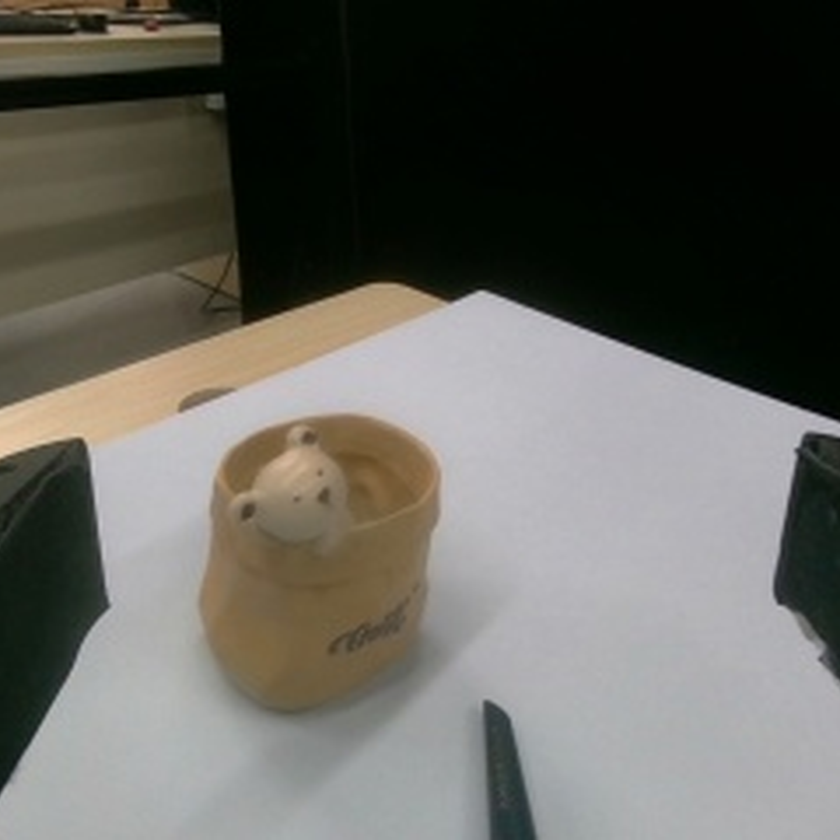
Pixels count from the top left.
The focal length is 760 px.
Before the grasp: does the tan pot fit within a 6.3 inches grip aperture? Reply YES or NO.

YES

